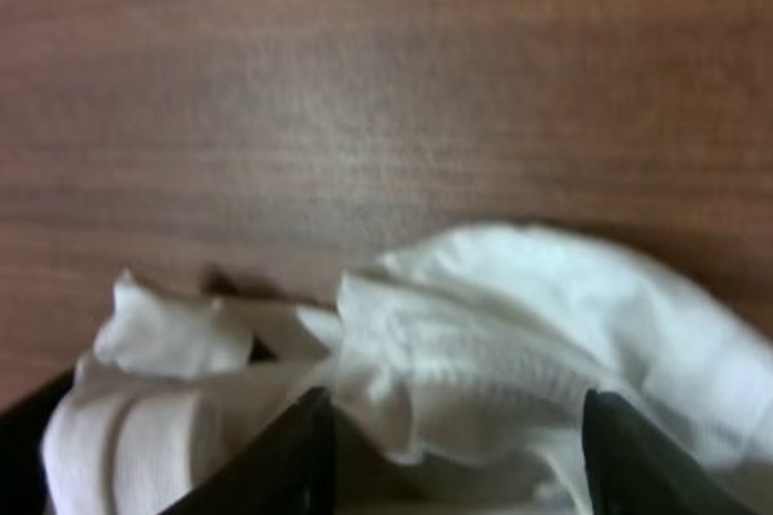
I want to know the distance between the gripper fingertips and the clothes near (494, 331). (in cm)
1.8
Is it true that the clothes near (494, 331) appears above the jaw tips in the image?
yes
